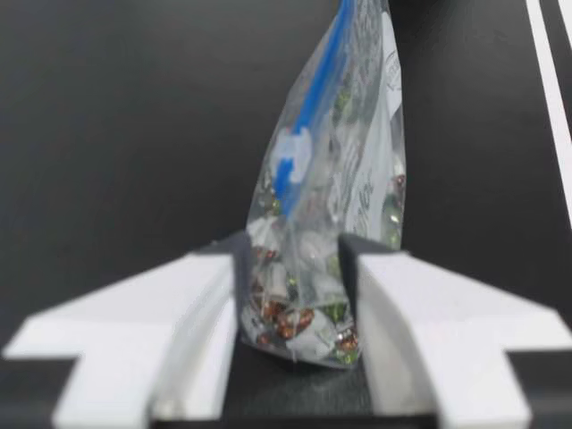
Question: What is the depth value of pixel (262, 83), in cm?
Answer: 39.5 cm.

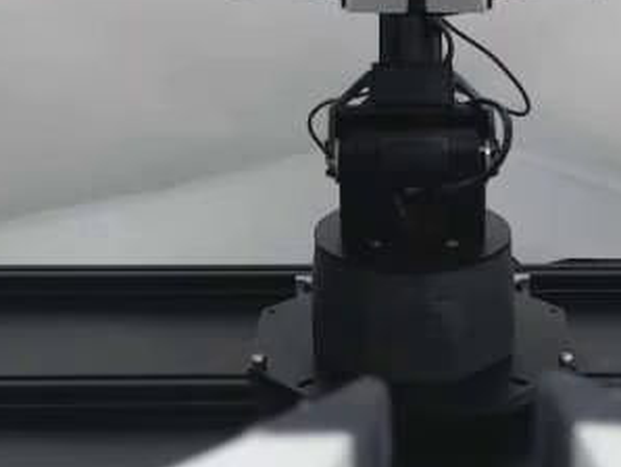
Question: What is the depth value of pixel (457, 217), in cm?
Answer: 63.2 cm.

